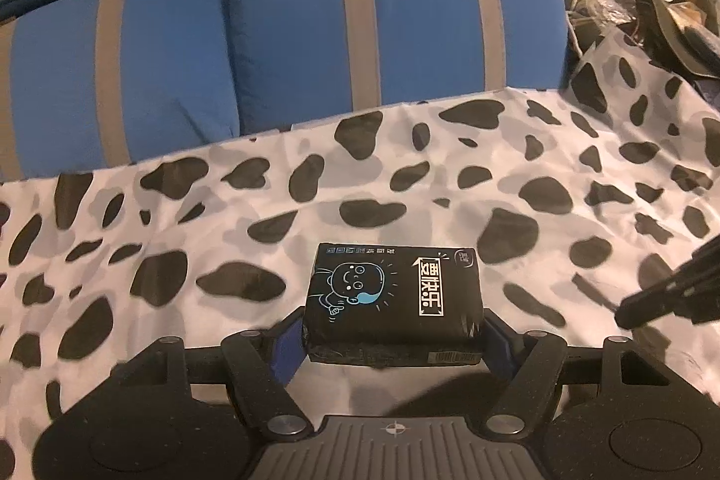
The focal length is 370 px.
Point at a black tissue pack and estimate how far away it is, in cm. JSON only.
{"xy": [395, 296], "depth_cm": 13.8}
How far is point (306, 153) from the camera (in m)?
0.502
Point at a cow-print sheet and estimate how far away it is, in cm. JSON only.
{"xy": [447, 157], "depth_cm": 49.3}
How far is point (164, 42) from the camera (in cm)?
40.5
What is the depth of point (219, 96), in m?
0.474
